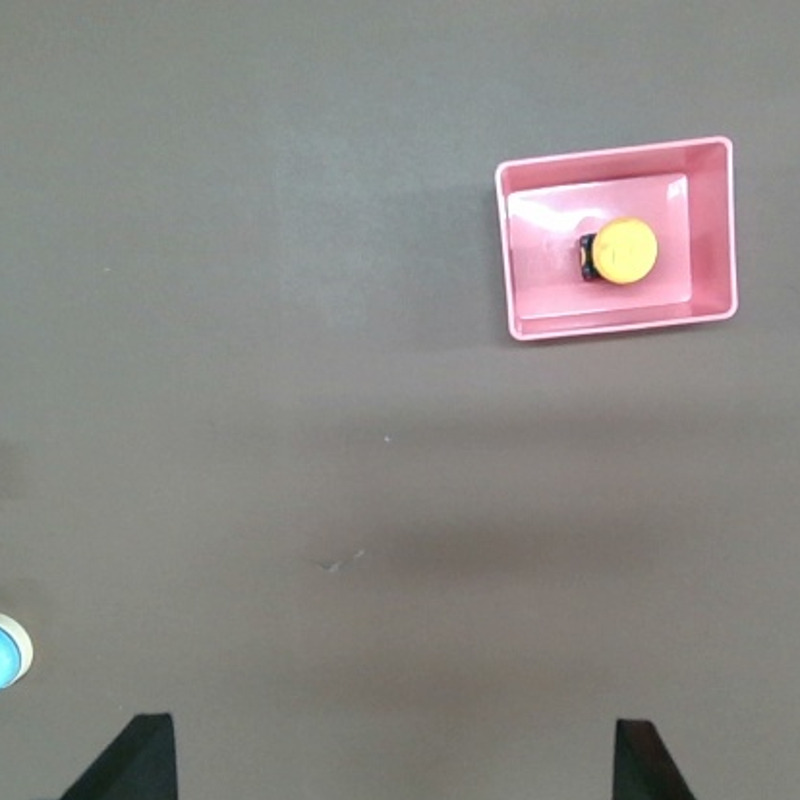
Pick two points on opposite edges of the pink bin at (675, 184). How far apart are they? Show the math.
True span ≈ 15.2 cm
Opposite edges: (505, 250), (732, 227)
Apparent span = sqrt((732 - 505)^2 + (250 - 227)^2) = 228 px
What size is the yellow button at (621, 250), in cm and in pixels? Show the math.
True span ≈ 4.0 cm
Opposite edges: (592, 250), (657, 250)
Apparent span = 657 - 592 = 65 px
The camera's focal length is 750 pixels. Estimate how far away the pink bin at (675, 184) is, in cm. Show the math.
Distance from the camera = focal length * true span / apparent span = 750 * 15.2 / 228 = 50.0 cm
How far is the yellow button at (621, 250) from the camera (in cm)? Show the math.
Distance from the camera = focal length * true span / apparent span = 750 * 4.0 / 65 = 46.2 cm
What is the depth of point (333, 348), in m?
0.550
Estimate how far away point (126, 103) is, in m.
0.516
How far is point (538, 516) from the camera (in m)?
0.575
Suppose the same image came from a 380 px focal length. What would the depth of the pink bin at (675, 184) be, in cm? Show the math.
Distance from the camera = focal length * true span / apparent span = 380 * 15.2 / 228 = 25.3 cm
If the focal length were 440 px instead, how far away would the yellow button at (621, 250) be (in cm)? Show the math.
Distance from the camera = focal length * true span / apparent span = 440 * 4.0 / 65 = 27.1 cm
